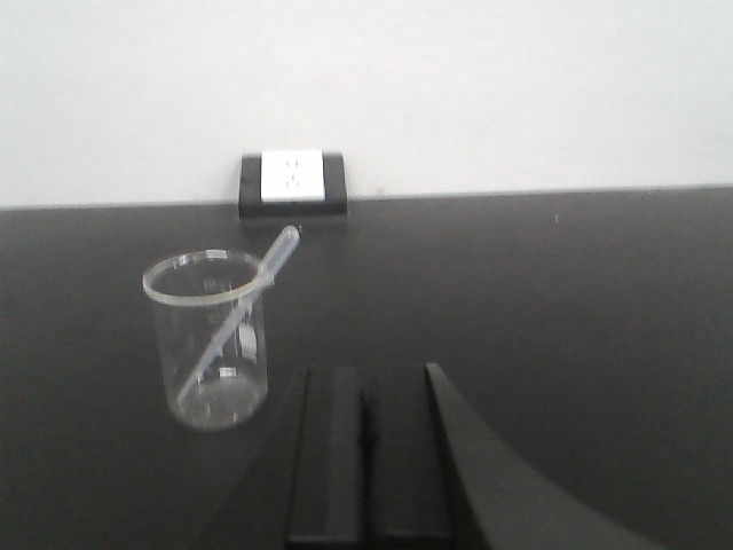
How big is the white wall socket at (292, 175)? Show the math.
Physical span ≈ 8.5 cm
Endpoints: (261, 176), (321, 175)
Span in the image = √((321 − 261)² + (176 − 175)²) = 60 px
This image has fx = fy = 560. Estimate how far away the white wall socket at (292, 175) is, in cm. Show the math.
Distance from the camera = focal length × physical span / span in the image = 560 × 8.5 / 60 = 79.3 cm
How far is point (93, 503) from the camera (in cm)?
32.4
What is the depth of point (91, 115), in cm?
78.4
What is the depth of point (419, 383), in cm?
10.9
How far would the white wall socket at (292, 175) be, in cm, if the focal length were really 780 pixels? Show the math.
Distance from the camera = focal length × physical span / span in the image = 780 × 8.5 / 60 = 110.5 cm
